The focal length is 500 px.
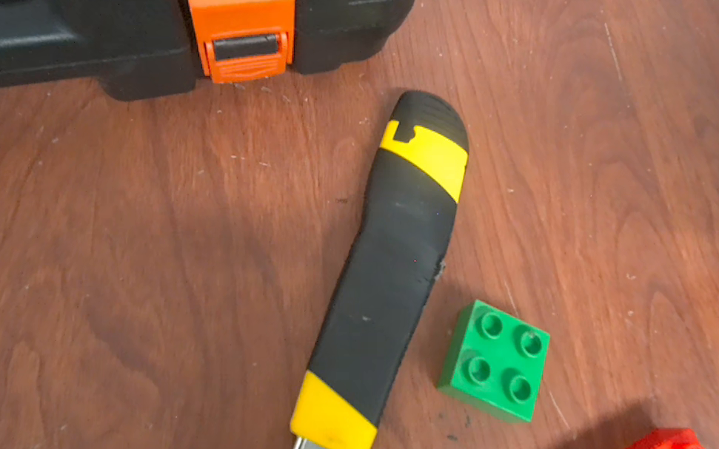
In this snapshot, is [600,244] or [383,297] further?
[600,244]

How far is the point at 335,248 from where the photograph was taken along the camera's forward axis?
0.207 metres

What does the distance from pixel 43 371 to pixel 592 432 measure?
0.665 ft

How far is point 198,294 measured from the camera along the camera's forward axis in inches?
7.67

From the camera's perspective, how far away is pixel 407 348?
0.197 meters

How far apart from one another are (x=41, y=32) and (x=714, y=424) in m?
0.288

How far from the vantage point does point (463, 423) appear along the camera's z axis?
19.1 cm

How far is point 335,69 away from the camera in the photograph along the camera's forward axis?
234 mm

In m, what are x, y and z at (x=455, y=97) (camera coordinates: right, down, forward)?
(0.047, -0.059, 0.238)

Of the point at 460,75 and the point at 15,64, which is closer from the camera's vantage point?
the point at 15,64

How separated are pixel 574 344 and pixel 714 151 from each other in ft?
0.445

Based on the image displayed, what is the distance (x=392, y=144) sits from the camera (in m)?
0.209

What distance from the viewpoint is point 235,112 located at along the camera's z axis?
22.1cm

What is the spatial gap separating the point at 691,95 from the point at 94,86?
0.299 m

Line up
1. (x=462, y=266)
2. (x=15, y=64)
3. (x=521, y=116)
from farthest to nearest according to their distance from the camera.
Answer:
(x=521, y=116) > (x=462, y=266) > (x=15, y=64)

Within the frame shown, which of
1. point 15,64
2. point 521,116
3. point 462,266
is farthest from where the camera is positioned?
point 521,116

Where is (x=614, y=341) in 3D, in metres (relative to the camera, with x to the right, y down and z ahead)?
(0.110, 0.047, 0.208)

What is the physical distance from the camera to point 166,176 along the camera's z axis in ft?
0.682

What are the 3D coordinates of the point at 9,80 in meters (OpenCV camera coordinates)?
(-0.117, -0.046, 0.175)

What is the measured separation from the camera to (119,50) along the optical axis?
0.176 m

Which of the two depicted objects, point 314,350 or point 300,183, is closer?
point 314,350

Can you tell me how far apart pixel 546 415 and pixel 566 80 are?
0.513ft

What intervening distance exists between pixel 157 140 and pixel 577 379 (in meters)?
0.196
